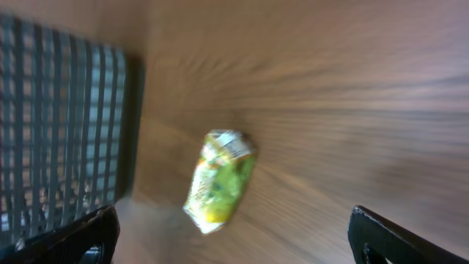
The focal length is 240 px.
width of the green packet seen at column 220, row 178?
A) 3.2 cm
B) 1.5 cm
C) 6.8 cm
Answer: C)
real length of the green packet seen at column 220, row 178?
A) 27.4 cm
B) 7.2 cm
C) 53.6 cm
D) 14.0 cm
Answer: D)
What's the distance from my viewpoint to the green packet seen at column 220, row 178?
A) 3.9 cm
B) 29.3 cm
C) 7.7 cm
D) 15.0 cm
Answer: B)
